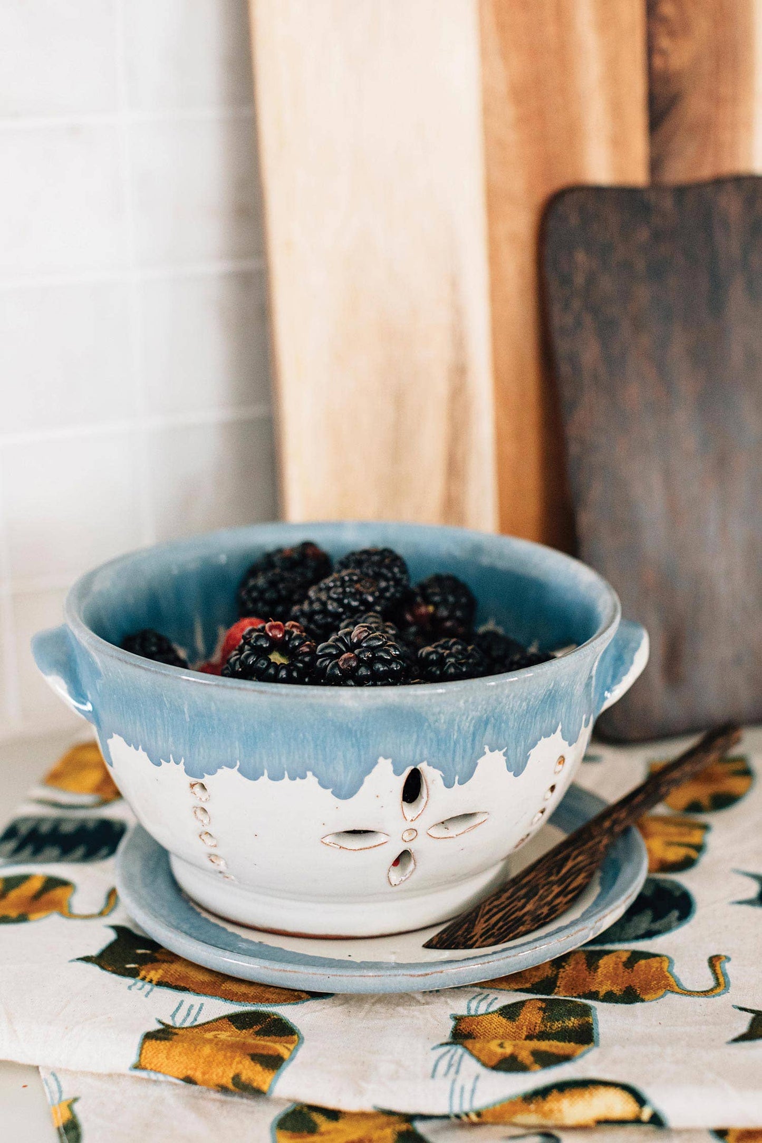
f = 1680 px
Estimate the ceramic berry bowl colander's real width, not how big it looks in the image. 128 millimetres.
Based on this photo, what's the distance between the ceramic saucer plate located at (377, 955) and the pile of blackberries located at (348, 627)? 87 millimetres.
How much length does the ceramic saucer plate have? 129 millimetres.
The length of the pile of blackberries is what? 119 millimetres.
